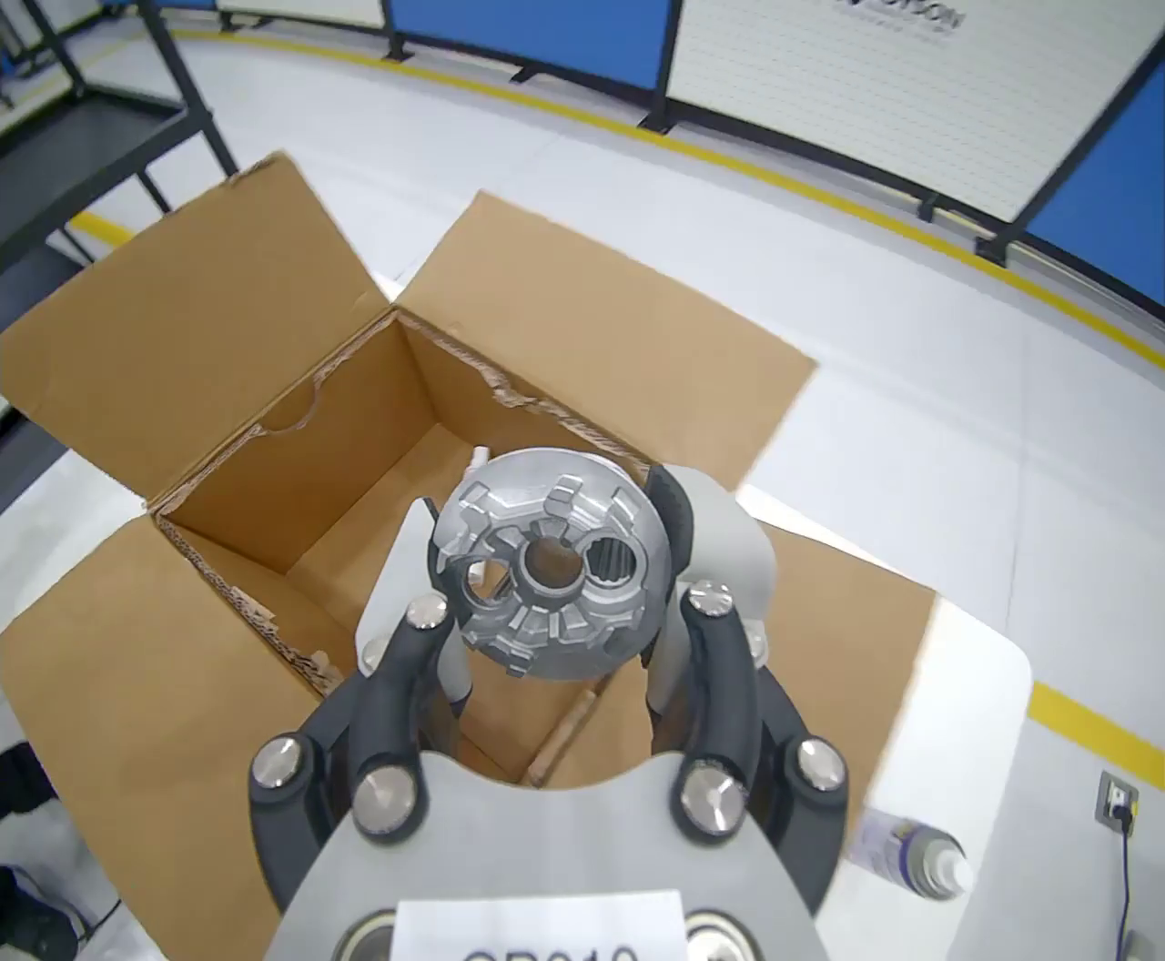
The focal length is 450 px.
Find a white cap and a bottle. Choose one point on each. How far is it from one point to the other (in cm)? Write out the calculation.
White cap: pixel (948, 869), depth ≈ 24.1 cm
Bottle: pixel (916, 855), depth ≈ 26.2 cm
Difference in the image plane ≈ 0.9 cm
Depth difference = 26.2 − 24.1 = 2.1 cm
Straight-line distance = √(difference in the image plane² + depth difference²) = √(0.9² + 2.1²) = 2.3 cm
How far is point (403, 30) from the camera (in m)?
2.041
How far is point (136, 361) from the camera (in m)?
0.244
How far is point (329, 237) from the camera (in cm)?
30.3
